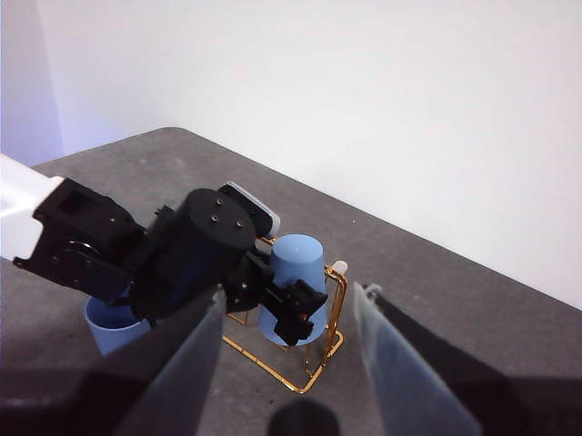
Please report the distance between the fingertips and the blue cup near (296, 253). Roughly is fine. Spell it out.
Two hundred nineteen millimetres
